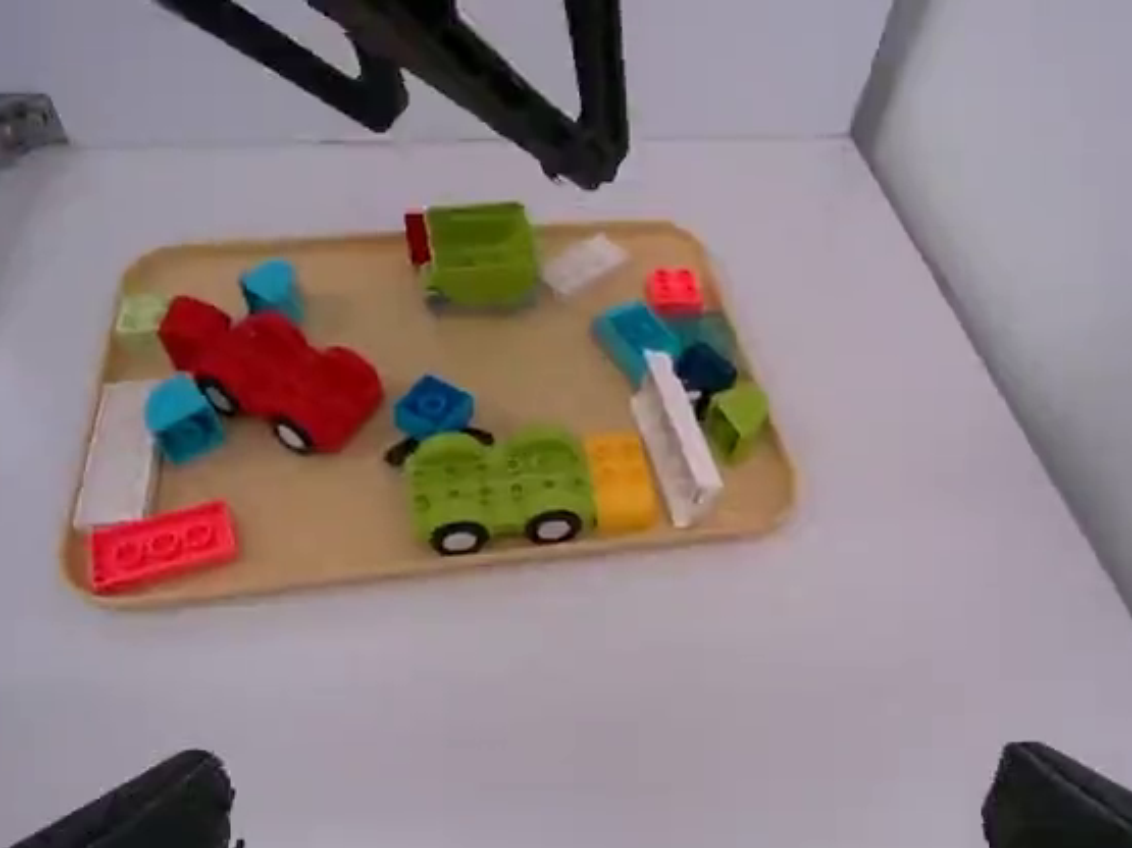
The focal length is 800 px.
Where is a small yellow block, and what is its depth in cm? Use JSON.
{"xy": [616, 457], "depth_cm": 43.9}
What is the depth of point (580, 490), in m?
0.415
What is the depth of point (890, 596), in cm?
42.7
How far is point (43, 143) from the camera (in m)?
0.588
